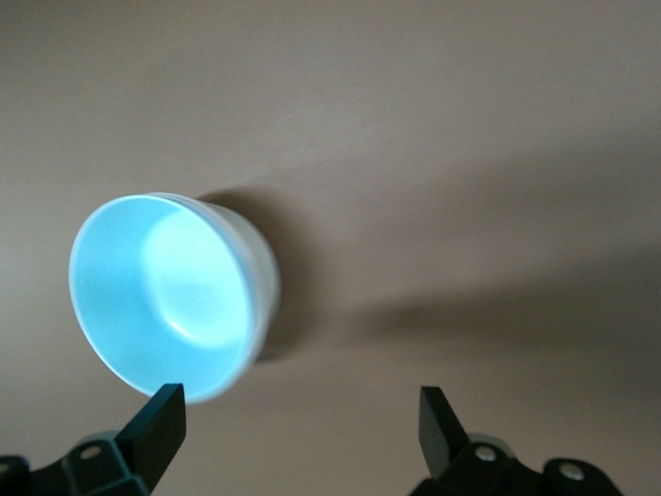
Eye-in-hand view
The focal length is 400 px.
* **sensor-to-point x=98, y=275 distance:** 258 millimetres.
* **point x=138, y=207 distance from lens:** 243 millimetres.
* **distance from point x=509, y=368 to point x=310, y=175:** 166 millimetres.
